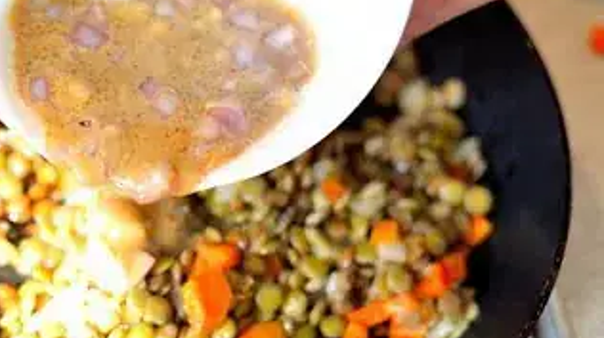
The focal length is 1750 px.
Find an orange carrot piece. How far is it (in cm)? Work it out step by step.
Position in the image: (207, 300)
Edges: (205, 329), (211, 272)
Size in pixels = √((211 − 205)² + (329 − 272)²) = 57 px
Real size ≈ 1.6 cm
Depth = focal length × real size / size in pixels = 1750 × 1.6 / 57 = 49.1 cm
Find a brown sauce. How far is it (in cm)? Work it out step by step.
Position in the image: (151, 69)
Edges: (18, 54), (304, 81)
Size in pixels = √((304 − 18)² + (81 − 54)²) = 287 px
Real size ≈ 7.4 cm
Depth = focal length × real size / size in pixels = 1750 × 7.4 / 287 = 45.1 cm
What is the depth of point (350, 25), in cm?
44.0
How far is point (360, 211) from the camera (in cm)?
49.7
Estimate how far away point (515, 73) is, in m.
0.495
